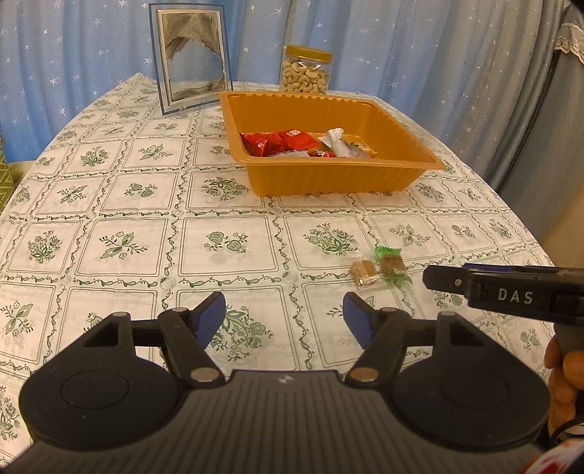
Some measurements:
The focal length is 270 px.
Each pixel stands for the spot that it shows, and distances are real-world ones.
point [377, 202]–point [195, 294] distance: 0.241 m
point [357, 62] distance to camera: 0.723 m
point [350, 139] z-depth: 0.446 m
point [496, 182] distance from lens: 1.089 m
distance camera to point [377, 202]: 0.328 m
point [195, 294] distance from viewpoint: 0.201 m
